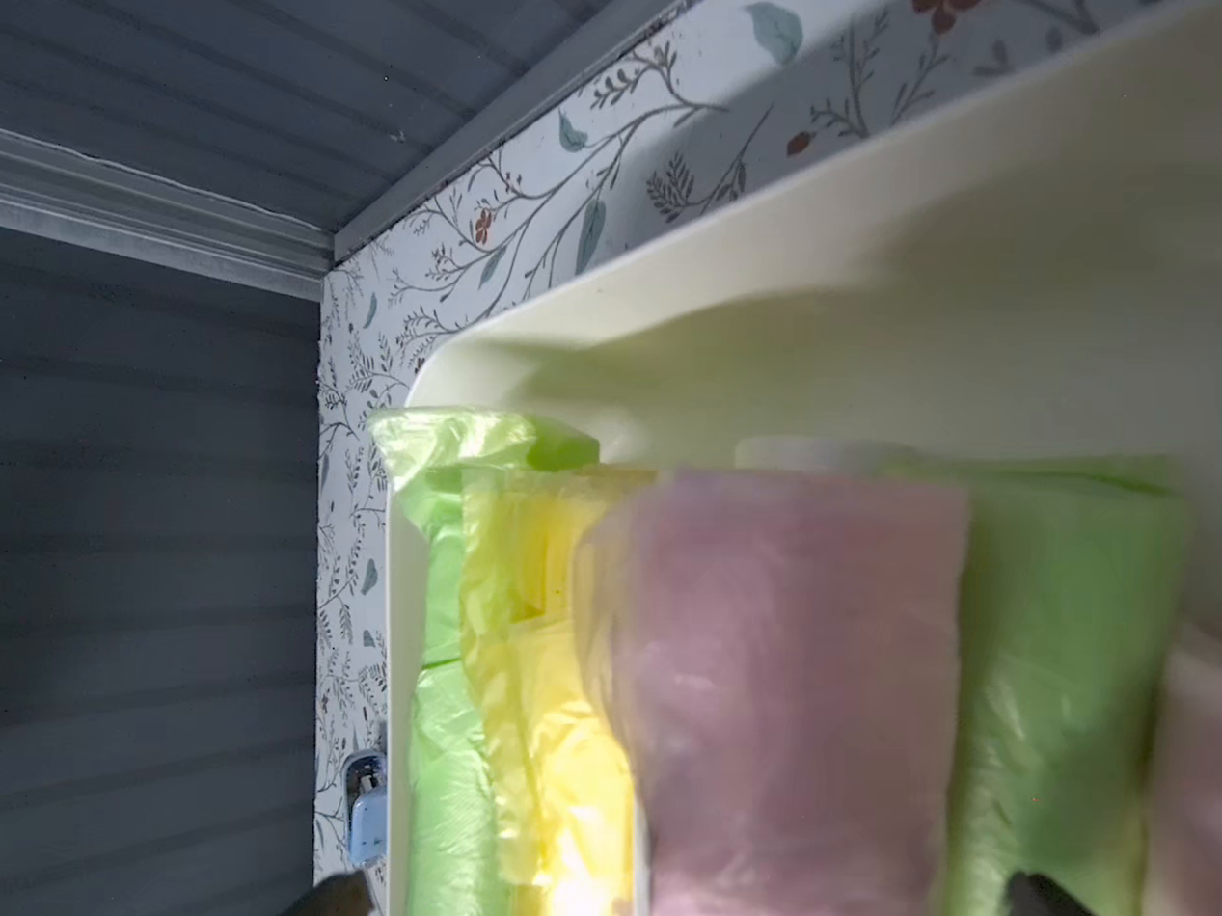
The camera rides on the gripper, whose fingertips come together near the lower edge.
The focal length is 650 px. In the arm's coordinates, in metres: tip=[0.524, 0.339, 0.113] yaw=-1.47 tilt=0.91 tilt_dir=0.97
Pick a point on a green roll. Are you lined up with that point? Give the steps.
Green roll: pixel (1078, 527)
Where the gripper would land, going straight down: (696, 913)
Gap right in the picture ≈ 0.041 m
Gap up in the picture ≈ 0.052 m
Picture right, in the arm's axes = (cos(yaw), sin(yaw)) = (cos(-1.47), sin(-1.47)) = (0.101, -0.995)
Picture up, in the arm's axes = (-sin(yaw), cos(yaw)) = (0.995, 0.101)
Move = gap right × picture right + gap up × picture up = 0.041 × (0.101, -0.995) + 0.052 × (0.995, 0.101) = (0.056, -0.036) m
Goal = tip + move = (0.524, 0.339) + (0.056, -0.036) = (0.580, 0.303) m
Distance to move = √(0.056² + (-0.036)²) = 0.067 m
Lined up (within 0.02 m)? 0.067 ≥ 0.02, so no
